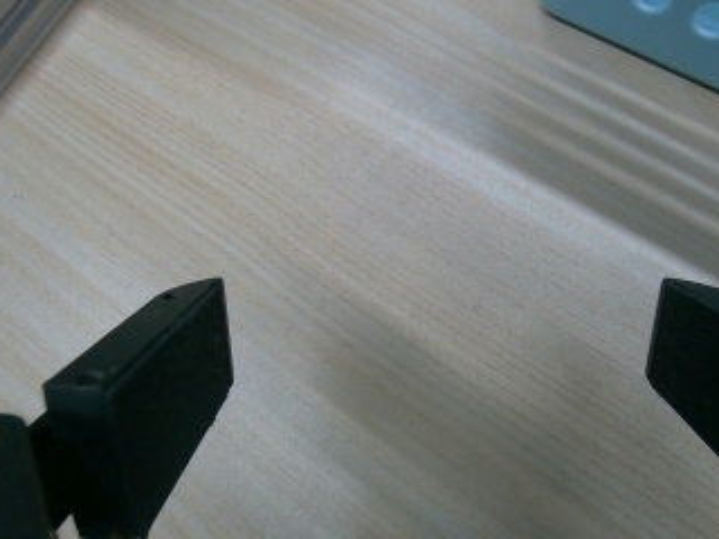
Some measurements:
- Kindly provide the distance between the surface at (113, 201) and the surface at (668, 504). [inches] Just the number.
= 6.6
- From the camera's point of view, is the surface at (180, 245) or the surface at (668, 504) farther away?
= surface at (180, 245)
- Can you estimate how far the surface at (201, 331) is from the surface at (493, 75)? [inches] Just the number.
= 4.2
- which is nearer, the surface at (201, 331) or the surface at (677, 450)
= surface at (201, 331)
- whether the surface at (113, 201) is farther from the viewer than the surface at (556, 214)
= yep
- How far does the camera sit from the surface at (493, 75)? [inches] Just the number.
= 5.4
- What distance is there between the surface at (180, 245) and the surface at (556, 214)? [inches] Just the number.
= 4.1
